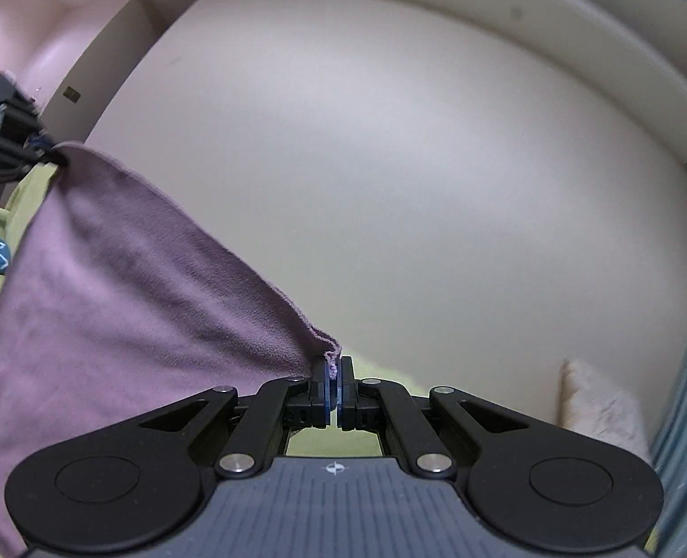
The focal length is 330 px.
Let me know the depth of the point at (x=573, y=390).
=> around 74.5 cm
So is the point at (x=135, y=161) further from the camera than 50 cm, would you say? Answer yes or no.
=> yes
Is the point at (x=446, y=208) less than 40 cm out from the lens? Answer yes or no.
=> no
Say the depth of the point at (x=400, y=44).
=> around 112.4 cm
